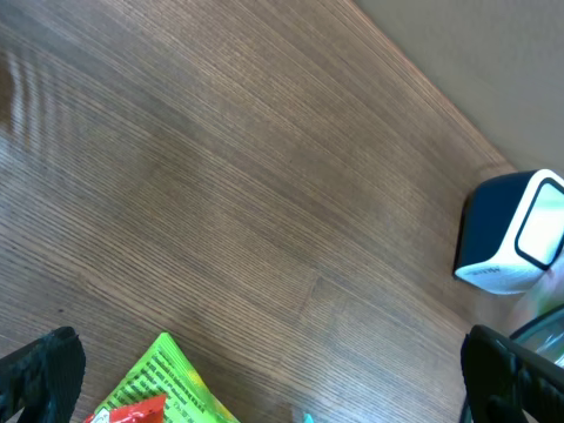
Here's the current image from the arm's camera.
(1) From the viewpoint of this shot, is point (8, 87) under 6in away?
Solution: No.
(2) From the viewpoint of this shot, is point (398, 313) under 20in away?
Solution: Yes.
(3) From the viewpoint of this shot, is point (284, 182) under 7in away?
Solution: No.
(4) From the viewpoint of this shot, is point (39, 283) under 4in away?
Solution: No.
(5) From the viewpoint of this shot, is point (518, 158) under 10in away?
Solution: No.
